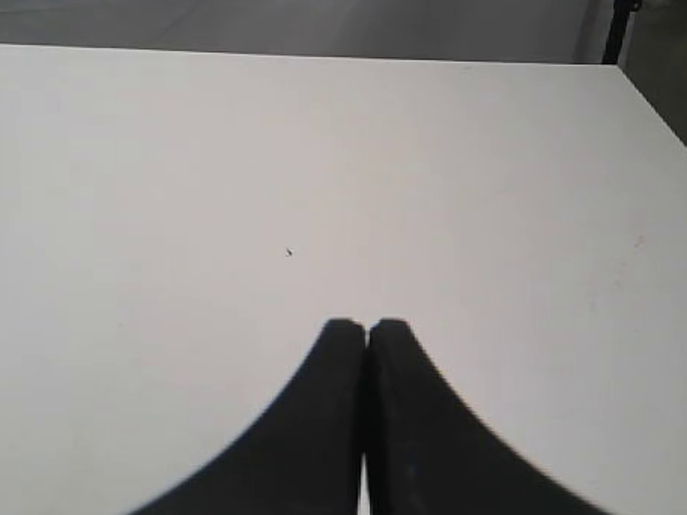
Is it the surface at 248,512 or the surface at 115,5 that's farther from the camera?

surface at 115,5

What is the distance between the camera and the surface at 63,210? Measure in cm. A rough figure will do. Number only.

46

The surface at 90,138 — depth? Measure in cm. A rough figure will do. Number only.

53

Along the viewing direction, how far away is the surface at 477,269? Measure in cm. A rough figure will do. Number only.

43

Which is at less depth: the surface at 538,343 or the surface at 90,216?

surface at 538,343

